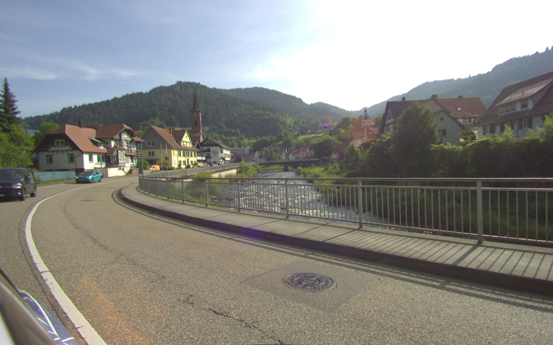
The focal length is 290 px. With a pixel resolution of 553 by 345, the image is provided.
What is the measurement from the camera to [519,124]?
132ft

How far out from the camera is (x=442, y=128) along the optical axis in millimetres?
47848

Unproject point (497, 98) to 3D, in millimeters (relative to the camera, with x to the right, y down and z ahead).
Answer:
(38151, -12014, 48606)

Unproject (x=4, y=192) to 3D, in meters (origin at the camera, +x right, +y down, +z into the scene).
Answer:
(-15.89, 1.19, 17.04)

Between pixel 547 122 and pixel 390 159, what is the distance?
20.5m

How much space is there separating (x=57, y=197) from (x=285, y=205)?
19.7 m

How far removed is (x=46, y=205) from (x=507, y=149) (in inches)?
1542

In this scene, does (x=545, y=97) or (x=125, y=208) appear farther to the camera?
(x=545, y=97)

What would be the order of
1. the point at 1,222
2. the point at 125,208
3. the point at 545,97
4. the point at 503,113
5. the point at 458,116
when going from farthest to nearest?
1. the point at 458,116
2. the point at 503,113
3. the point at 545,97
4. the point at 125,208
5. the point at 1,222

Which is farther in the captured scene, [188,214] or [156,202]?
[156,202]

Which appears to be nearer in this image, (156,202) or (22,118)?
(156,202)

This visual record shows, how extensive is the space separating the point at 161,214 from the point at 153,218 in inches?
26.9

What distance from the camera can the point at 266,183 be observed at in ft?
30.9

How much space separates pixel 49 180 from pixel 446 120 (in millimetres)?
58907

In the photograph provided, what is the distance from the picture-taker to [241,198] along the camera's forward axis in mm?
10549

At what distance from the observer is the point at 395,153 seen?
4379 cm

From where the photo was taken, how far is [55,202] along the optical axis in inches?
669

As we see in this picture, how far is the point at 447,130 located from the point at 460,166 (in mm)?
15774

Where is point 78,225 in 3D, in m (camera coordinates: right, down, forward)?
(-6.29, 1.69, 9.33)

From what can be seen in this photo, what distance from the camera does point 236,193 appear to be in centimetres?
1052

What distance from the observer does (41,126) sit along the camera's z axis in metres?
60.9

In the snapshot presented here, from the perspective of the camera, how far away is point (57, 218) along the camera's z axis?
10.8m

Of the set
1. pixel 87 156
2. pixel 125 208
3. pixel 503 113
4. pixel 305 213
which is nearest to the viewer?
pixel 305 213
